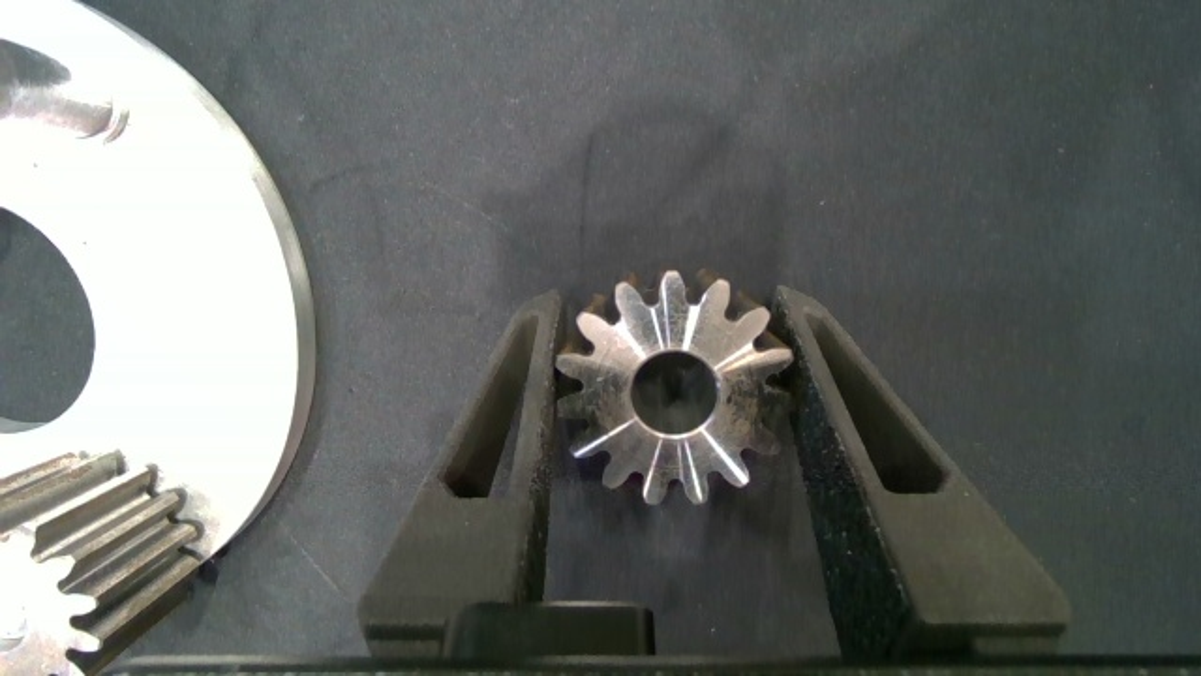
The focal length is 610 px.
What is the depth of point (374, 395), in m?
0.136
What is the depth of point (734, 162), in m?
0.121
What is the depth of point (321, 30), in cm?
12.1
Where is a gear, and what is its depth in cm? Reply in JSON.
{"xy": [661, 430], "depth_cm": 11.0}
